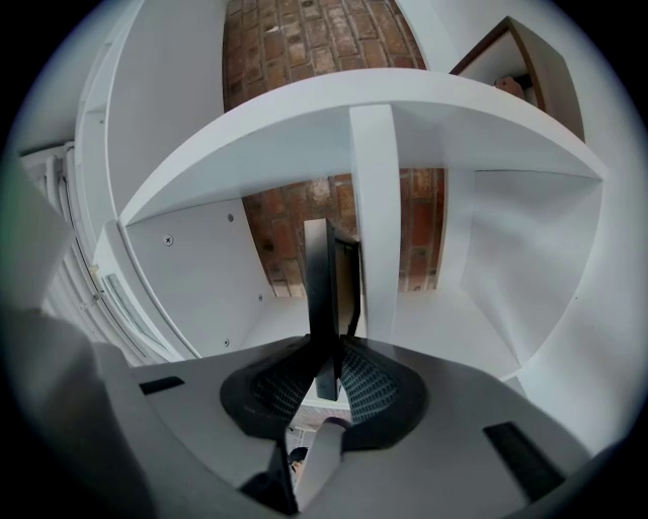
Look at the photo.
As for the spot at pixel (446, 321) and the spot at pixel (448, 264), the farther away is the spot at pixel (448, 264).
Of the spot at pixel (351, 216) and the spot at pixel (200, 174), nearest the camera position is the spot at pixel (200, 174).
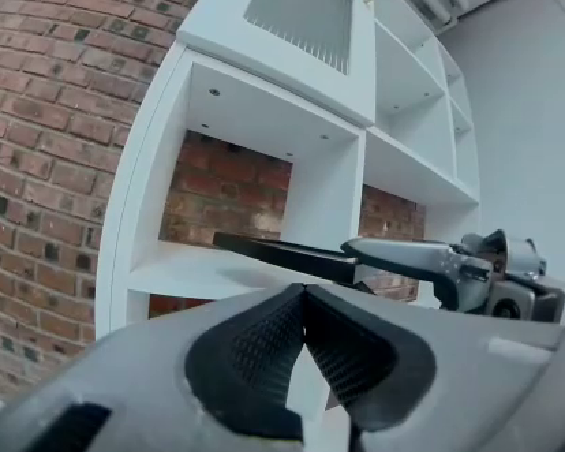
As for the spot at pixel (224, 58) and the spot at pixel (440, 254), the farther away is the spot at pixel (224, 58).
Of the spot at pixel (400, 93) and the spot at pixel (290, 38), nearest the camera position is the spot at pixel (290, 38).
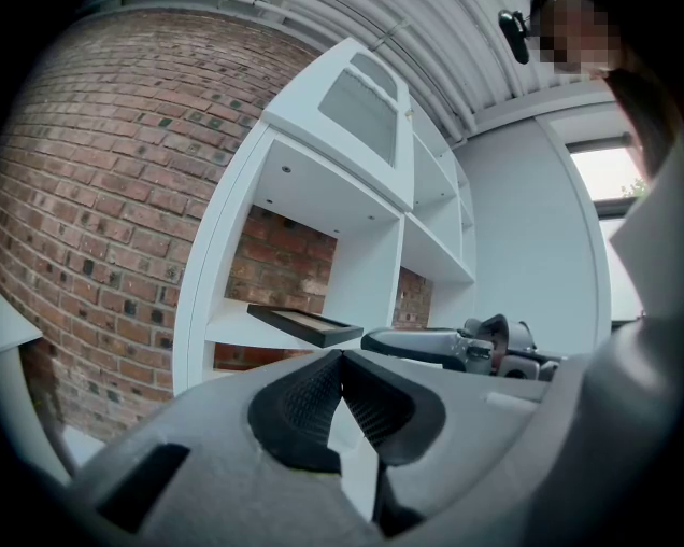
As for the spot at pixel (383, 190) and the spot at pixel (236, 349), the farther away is the spot at pixel (236, 349).
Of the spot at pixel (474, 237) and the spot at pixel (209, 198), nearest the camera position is the spot at pixel (209, 198).
